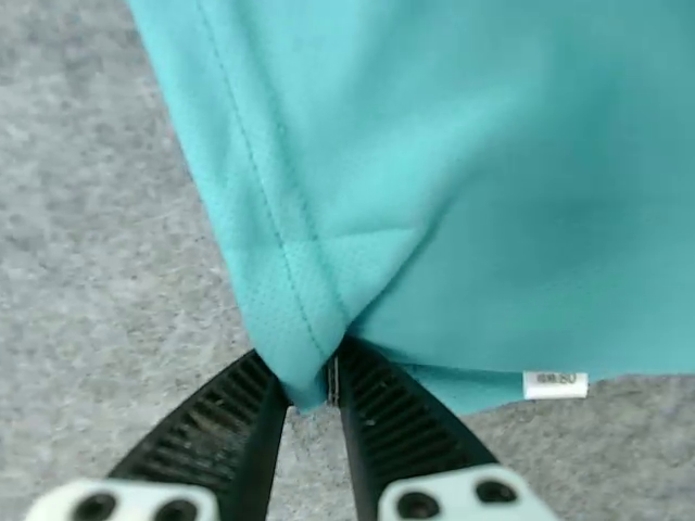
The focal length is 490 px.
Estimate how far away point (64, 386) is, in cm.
12.5
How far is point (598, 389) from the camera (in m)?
0.123
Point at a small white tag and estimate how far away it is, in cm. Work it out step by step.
Pixel: (553, 383)
Opposite edges: (522, 385), (588, 385)
Span in the image = 588 - 522 = 66 px
True span ≈ 1.5 cm
Depth = focal length × true span / span in the image = 490 × 1.5 / 66 = 11.1 cm
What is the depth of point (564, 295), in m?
0.108
